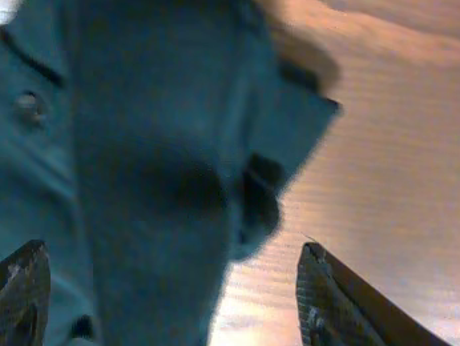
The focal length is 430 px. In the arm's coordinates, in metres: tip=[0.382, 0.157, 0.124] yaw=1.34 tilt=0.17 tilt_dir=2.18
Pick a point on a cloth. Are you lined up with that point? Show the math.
Cloth: at (138, 133)
Where the gripper would land: (154, 157)
Gap right in the picture ≈ -0.005 m
Gap up in the picture ≈ 0.008 m
Picture right, in the arm's axes = (cos(yaw), sin(yaw)) = (cos(1.34), sin(1.34)) = (0.229, 0.973)
Picture up, in the arm's axes = (-sin(yaw), cos(yaw)) = (-0.973, 0.229)
Move = gap right × picture right + gap up × picture up = -0.005 × (0.229, 0.973) + 0.008 × (-0.973, 0.229) = (-0.009, -0.003) m
Target = tip + move = (0.382, 0.157) + (-0.009, -0.003) = (0.373, 0.154) m
Length of the move = √((-0.009)² + (-0.003)²) = 0.009 m
Lined up (within 0.02 m)? 0.009 < 0.02, so yes
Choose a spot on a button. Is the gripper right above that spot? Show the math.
Button: at (32, 107)
Where the gripper would land: (154, 157)
Gap right in the picture ≈ -0.047 m
Gap up in the picture ≈ 0.015 m
Picture right, in the arm's axes = (cos(yaw), sin(yaw)) = (cos(1.34), sin(1.34)) = (0.229, 0.973)
Picture up, in the arm's axes = (-sin(yaw), cos(yaw)) = (-0.973, 0.229)
Move = gap right × picture right + gap up × picture up = -0.047 × (0.229, 0.973) + 0.015 × (-0.973, 0.229) = (-0.025, -0.042) m
Target = tip + move = (0.382, 0.157) + (-0.025, -0.042) = (0.357, 0.115) m
Length of the move = √((-0.025)² + (-0.042)²) = 0.049 m
Lined up (within 0.02 m)? 0.049 ≥ 0.02, so no
